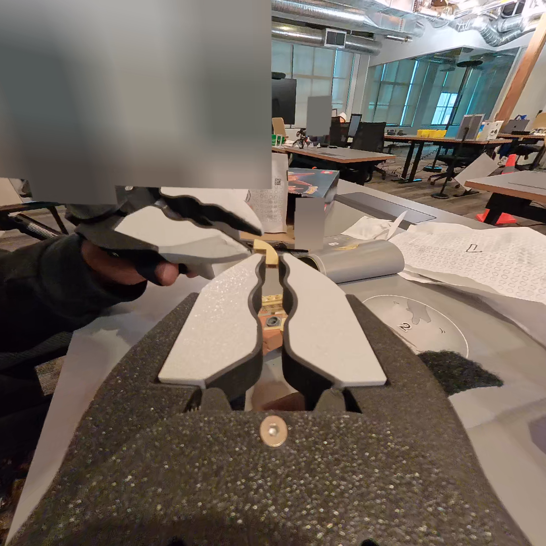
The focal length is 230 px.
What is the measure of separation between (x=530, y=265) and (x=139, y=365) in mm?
421

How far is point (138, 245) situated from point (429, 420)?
0.158m

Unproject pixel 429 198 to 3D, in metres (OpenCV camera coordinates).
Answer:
(2.419, -1.149, 3.540)

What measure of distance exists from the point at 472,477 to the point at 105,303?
0.944ft

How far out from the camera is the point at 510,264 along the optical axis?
11.40 inches

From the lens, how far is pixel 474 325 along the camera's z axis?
25.6 cm

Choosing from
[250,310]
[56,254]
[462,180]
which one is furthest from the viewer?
[462,180]

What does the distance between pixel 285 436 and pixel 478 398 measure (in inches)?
8.87

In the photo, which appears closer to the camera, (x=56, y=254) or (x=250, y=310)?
(x=250, y=310)

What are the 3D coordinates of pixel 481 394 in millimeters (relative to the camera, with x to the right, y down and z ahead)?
(173, 101, 190)

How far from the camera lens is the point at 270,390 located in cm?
19.6

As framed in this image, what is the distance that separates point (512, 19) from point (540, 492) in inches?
312.00

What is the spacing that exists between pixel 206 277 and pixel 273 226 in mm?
288

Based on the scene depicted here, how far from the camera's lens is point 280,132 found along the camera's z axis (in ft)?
11.133

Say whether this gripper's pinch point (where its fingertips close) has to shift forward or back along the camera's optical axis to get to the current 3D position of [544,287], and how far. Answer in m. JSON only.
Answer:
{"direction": "forward", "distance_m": 0.124}

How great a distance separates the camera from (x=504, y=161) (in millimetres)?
4910

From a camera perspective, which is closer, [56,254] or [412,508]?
[412,508]

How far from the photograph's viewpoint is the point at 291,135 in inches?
185.53

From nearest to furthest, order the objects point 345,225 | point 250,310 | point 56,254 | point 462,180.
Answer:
point 250,310, point 56,254, point 345,225, point 462,180

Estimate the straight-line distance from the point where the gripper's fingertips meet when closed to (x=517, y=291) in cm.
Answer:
31.7

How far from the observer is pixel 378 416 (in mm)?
56

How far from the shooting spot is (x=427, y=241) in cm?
38.1

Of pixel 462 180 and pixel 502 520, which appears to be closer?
pixel 502 520

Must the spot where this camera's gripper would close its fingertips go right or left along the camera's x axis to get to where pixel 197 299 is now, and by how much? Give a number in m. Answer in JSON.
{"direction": "left", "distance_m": 0.030}

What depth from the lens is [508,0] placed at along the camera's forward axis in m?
4.006

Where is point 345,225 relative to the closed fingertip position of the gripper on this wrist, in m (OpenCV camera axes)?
(0.158, -0.093, 0.355)

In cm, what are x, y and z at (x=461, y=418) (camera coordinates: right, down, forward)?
(14.4, 11.1, 17.5)
